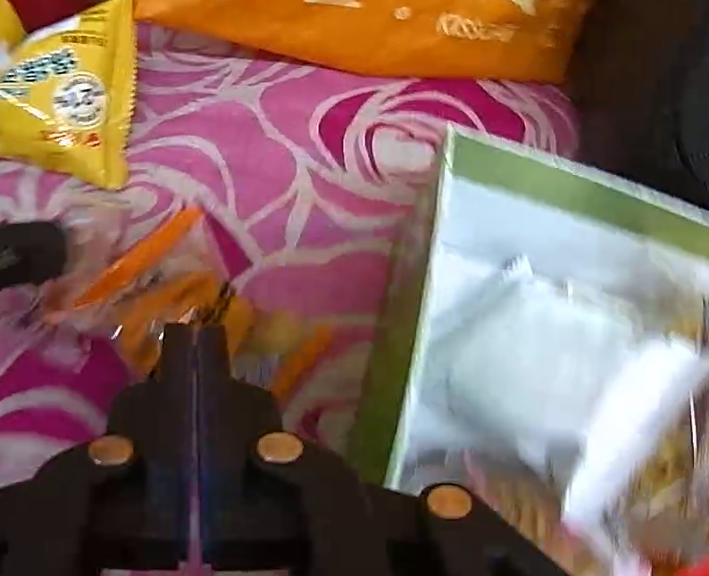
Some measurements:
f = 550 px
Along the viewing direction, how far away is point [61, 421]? 16.9 cm
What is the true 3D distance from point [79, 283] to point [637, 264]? 22.8 cm
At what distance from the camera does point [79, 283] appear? 18.5 cm
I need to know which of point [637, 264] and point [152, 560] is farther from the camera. point [637, 264]
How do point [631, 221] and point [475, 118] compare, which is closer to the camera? point [631, 221]
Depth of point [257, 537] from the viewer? 7.0 cm
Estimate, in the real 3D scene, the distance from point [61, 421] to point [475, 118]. 23.9 cm
